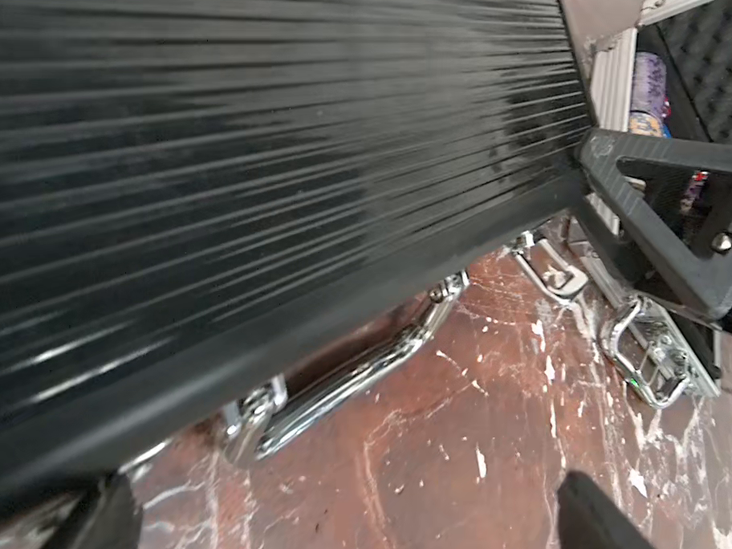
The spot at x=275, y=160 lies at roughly 12 cm from the camera.
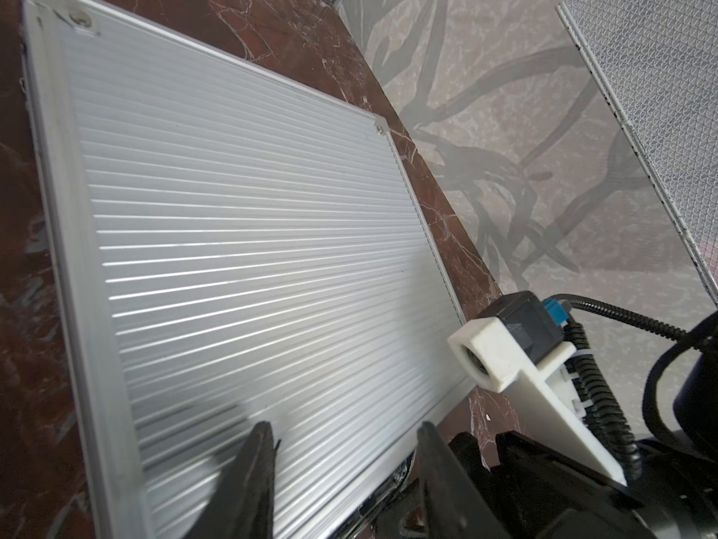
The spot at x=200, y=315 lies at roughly 12 cm from the camera.
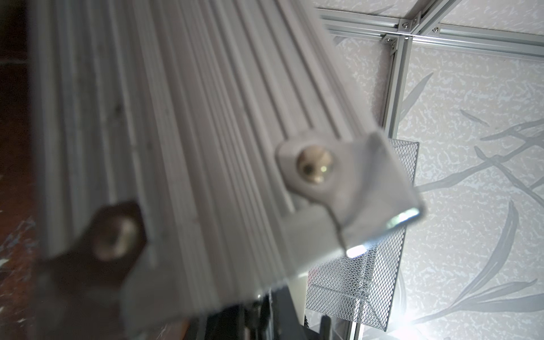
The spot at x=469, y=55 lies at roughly 46 cm from the camera.
